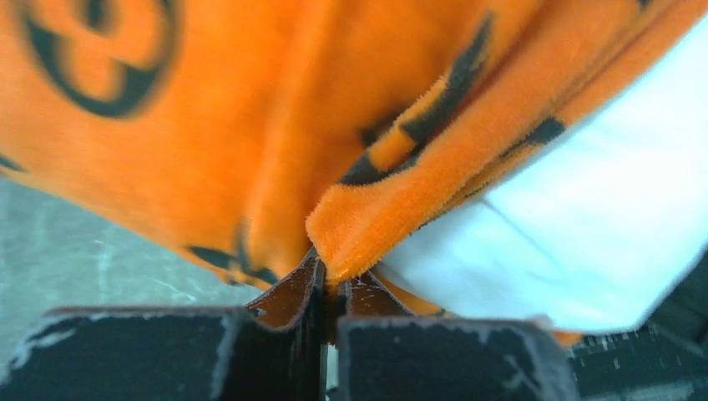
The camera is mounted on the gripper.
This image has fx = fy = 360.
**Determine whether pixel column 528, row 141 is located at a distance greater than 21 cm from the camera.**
no

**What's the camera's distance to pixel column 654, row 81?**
12.1 cm

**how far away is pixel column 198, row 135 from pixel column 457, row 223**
12.1 cm

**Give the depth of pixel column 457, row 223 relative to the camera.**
14.3 cm

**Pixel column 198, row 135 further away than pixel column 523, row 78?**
yes

